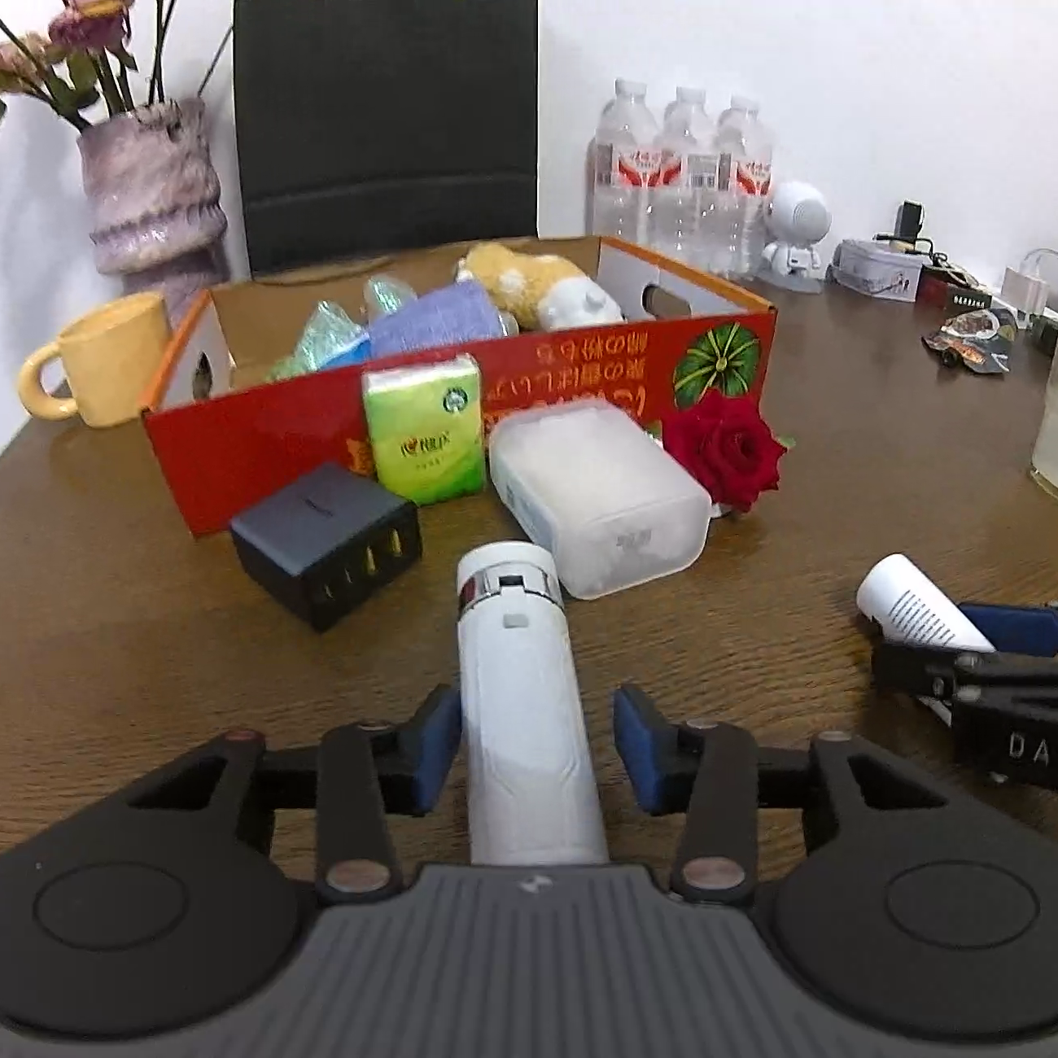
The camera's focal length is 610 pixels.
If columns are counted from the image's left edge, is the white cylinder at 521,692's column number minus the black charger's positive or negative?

Positive

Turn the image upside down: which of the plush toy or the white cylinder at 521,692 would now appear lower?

The plush toy

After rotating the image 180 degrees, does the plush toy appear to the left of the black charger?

Yes

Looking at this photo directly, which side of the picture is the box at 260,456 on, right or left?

Left

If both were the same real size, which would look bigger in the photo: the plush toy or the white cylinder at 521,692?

The white cylinder

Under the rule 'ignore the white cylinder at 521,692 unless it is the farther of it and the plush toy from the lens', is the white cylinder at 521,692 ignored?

Yes

